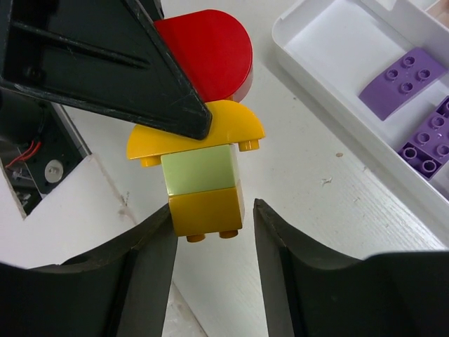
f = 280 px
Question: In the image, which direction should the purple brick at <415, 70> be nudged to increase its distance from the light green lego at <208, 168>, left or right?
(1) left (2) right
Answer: 2

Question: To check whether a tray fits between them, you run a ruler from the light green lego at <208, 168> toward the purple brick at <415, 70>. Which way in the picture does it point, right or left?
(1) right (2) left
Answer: 1

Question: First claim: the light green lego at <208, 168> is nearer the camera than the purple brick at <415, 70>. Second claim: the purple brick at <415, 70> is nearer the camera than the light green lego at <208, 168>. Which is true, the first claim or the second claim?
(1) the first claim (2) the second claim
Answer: 1

